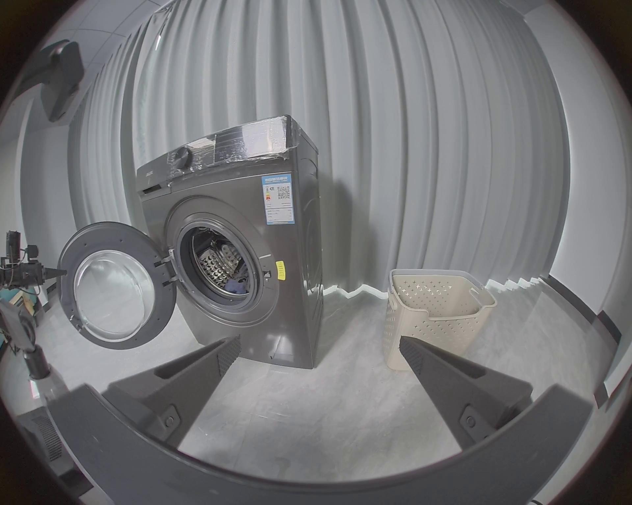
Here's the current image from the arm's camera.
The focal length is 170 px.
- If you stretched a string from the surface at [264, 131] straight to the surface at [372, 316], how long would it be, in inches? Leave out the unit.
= 37.5
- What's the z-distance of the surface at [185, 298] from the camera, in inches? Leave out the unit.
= 22.1
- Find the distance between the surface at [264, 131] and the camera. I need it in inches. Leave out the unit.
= 12.0
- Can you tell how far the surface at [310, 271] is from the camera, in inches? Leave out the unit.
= 20.6
